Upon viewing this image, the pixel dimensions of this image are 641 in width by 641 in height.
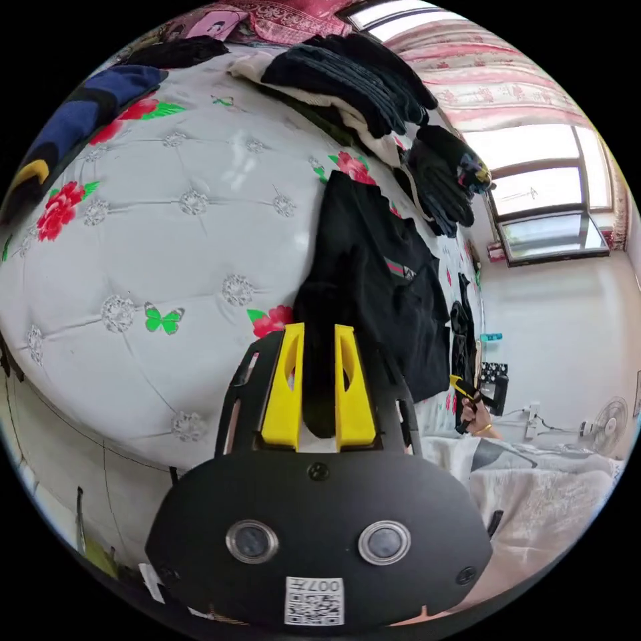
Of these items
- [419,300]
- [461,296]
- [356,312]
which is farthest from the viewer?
[461,296]

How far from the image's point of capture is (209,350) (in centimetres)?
13.6

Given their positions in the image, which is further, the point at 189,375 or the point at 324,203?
the point at 324,203

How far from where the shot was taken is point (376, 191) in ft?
1.001

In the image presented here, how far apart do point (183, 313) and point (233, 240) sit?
0.081 meters

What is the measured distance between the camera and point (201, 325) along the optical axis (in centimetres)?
13.4

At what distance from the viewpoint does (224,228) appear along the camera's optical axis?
149mm

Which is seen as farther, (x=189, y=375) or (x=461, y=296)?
(x=461, y=296)

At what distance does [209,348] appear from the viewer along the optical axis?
0.136 m

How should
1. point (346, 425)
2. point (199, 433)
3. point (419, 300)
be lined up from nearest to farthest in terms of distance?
point (346, 425) → point (199, 433) → point (419, 300)

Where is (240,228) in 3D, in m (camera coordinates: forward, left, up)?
(0.160, 0.081, 0.096)

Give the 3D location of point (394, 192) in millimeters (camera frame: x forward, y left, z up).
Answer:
(404, -190, 352)

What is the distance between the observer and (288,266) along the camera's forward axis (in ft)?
0.631

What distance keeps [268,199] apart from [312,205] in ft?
0.209

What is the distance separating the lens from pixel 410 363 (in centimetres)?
29.8

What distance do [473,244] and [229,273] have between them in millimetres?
2200

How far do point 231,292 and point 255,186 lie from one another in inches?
5.05

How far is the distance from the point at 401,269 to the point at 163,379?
39.2 cm

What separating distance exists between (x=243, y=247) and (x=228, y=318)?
6.9 cm

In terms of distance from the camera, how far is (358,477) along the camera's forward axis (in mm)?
44

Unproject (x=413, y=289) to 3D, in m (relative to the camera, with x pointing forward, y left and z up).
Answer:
(0.358, -0.187, 0.075)

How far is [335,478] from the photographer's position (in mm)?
44
